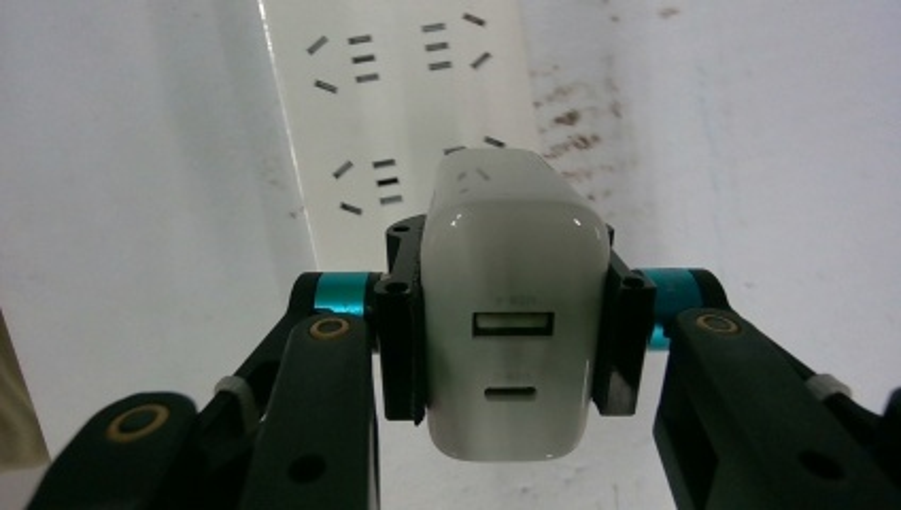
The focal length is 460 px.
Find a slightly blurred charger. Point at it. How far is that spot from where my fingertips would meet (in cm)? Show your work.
Where the fingertips would meet: at (486, 281), depth ≈ 11.2 cm
Slightly blurred charger: at (515, 309), depth ≈ 8.3 cm
Ahead = object depth − fingertip depth = 8.3 − 11.2 = -2.9 cm
Right of the fingertips ≈ 0.3 cm
Down from the fingertips ≈ 0.3 cm
Total distance = √(ahead² + right² + down²) = √((-2.9)² + 0.3² + 0.3²) = 2.9 cm
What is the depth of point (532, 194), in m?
0.082
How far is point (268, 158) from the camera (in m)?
0.185
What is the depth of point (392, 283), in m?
0.083
